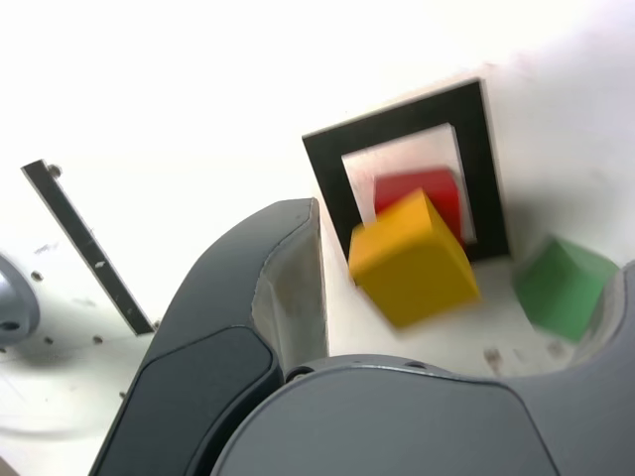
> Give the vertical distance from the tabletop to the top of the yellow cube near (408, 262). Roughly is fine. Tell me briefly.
Its top is 8 centimeters up.
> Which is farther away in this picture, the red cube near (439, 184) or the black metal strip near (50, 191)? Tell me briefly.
The black metal strip.
